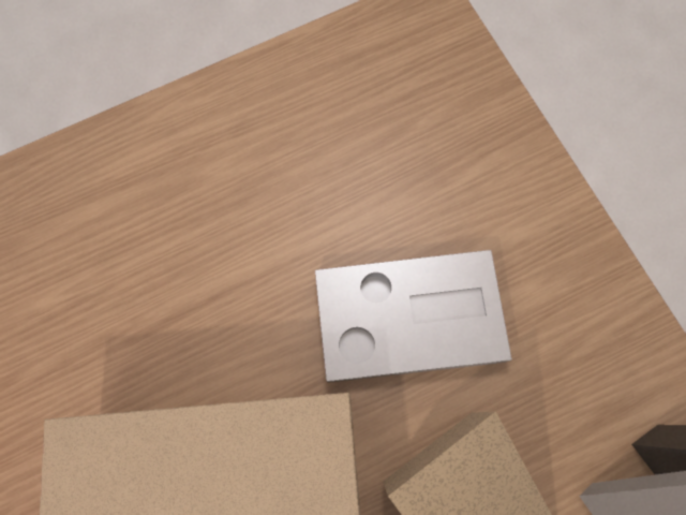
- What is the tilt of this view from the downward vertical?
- 15 degrees
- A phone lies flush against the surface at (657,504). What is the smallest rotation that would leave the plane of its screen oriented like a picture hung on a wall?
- 18 degrees
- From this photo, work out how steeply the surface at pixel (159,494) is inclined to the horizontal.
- 0 degrees
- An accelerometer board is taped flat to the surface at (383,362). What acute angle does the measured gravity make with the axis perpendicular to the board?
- 0 degrees
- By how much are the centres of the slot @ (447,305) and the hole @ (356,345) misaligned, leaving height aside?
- 10cm
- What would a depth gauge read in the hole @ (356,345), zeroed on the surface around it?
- 1cm
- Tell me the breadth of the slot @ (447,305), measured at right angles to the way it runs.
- 3cm
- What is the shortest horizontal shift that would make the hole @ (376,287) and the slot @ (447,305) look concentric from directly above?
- 7cm
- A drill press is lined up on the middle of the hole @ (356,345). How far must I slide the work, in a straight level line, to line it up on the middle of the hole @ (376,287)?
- 6cm
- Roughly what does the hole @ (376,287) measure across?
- 3cm
